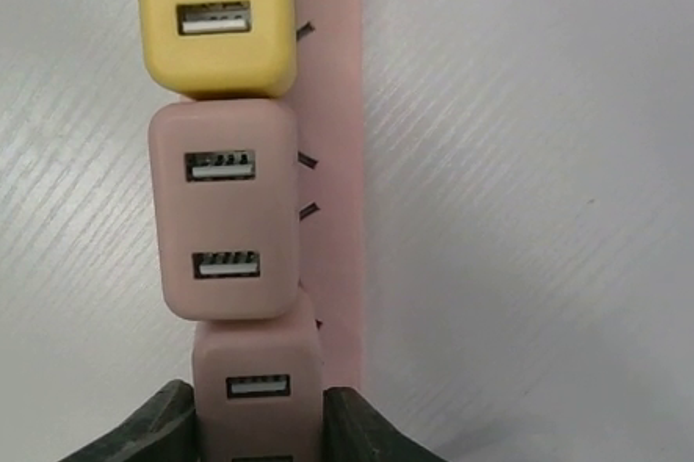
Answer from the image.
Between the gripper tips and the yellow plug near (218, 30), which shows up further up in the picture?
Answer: The yellow plug near (218, 30).
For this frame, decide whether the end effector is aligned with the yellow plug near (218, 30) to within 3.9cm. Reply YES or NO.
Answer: NO.
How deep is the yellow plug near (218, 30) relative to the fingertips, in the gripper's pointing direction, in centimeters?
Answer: 2.2cm.
